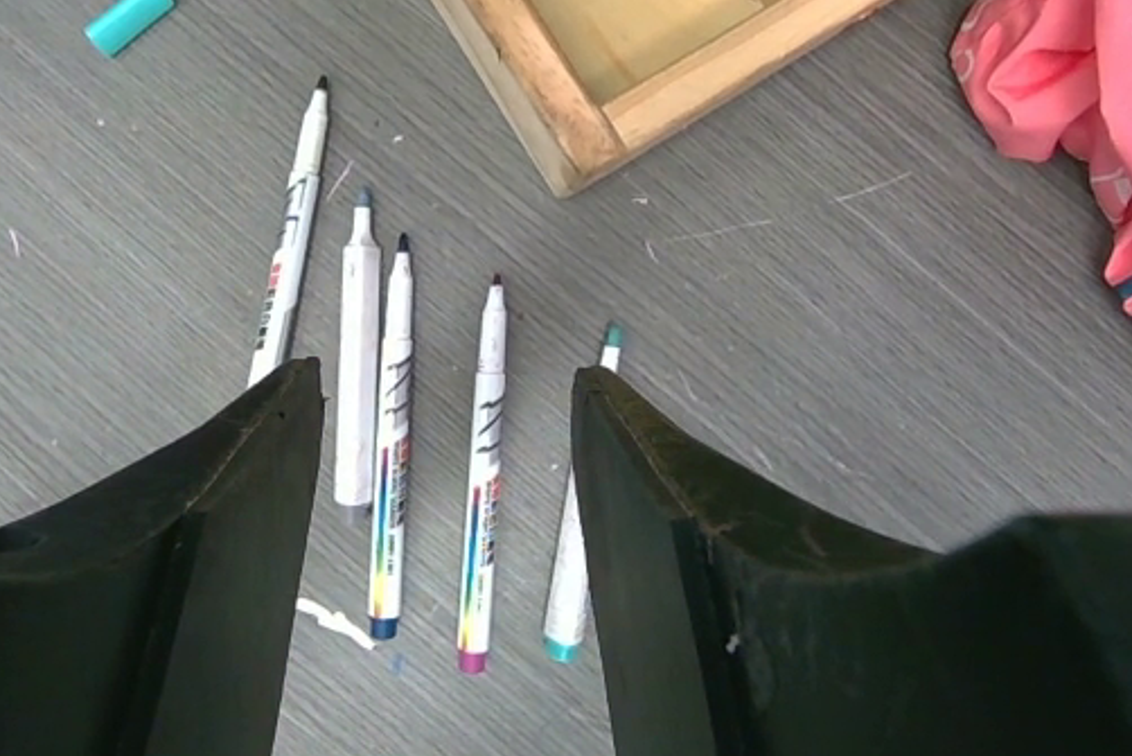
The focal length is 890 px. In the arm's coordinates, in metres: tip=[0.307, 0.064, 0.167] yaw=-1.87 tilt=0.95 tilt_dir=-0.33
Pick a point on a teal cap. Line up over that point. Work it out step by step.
Teal cap: pixel (145, 5)
Where the gripper would land: (432, 364)
Offset right in the picture: about -0.098 m
Offset up in the picture: about 0.121 m
Picture right, in the arm's axes = (cos(yaw), sin(yaw)) = (cos(-1.87), sin(-1.87)) = (-0.295, -0.956)
Picture up, in the arm's axes = (-sin(yaw), cos(yaw)) = (0.956, -0.295)
Move = offset right * picture right + offset up * picture up = -0.098 * (-0.295, -0.956) + 0.121 * (0.956, -0.295) = (0.145, 0.058) m
New position = tip + move = (0.307, 0.064) + (0.145, 0.058) = (0.452, 0.122) m
Distance to move = sqrt(0.145^2 + 0.058^2) = 0.156 m
Lined up to begin with (within 0.02 m)? 0.156 >= 0.02, so no
